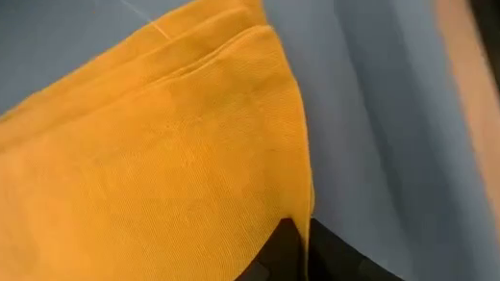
1. Is the gripper currently to the right of the yellow napkin at pixel (149, 181), so that it must move left? Yes or no?
Yes
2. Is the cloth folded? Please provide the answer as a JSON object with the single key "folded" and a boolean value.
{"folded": true}
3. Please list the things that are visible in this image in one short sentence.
The image shows a yellow-orange cloth, a grey-blue surface, dark gripper tips and a blurred tan area.
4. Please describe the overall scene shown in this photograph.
A yellow-orange cloth with layered edges occupies the left and centre of the view, resting against a smooth grey-blue surface. The dark tips of a gripper are visible at the bottom, close to the edge of the cloth. A blurred tan area and a dark patch appear along the right side.
